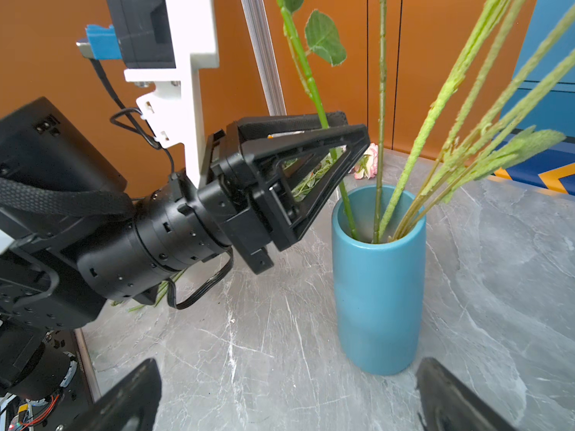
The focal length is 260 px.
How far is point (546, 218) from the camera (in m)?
0.42
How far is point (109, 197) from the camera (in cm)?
15.6
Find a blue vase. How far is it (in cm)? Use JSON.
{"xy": [378, 272], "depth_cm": 19.7}
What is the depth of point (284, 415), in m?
0.32
